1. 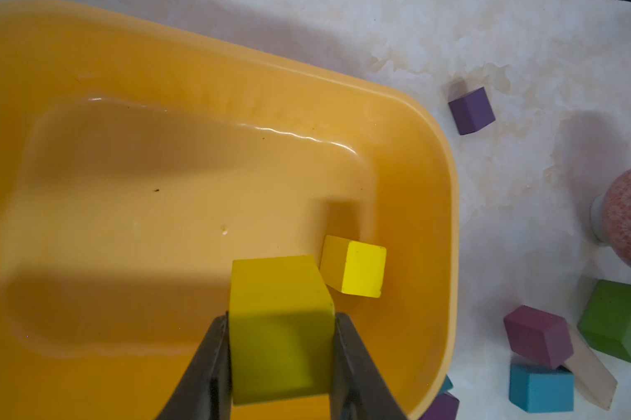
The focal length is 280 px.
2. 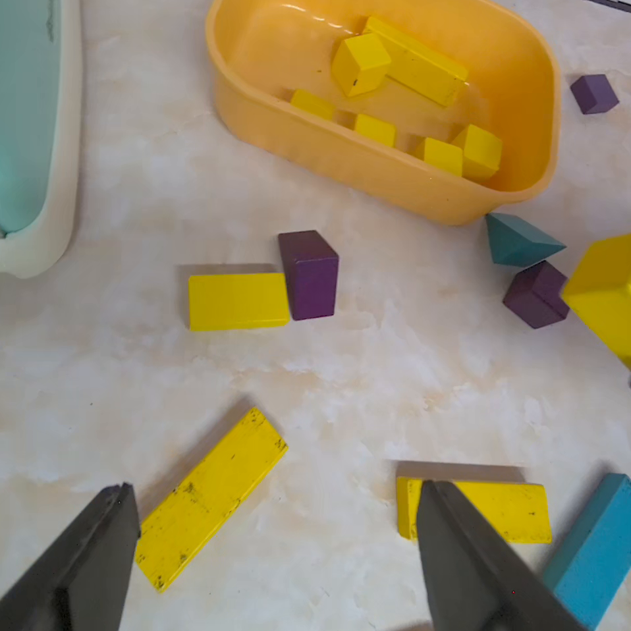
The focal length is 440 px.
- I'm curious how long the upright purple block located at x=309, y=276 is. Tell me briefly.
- 5.4 centimeters.
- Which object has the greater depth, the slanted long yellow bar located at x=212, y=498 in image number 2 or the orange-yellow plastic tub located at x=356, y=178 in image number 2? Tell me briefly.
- It would be the orange-yellow plastic tub.
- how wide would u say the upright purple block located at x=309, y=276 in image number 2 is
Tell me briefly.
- The upright purple block located at x=309, y=276 in image number 2: about 3.4 centimeters.
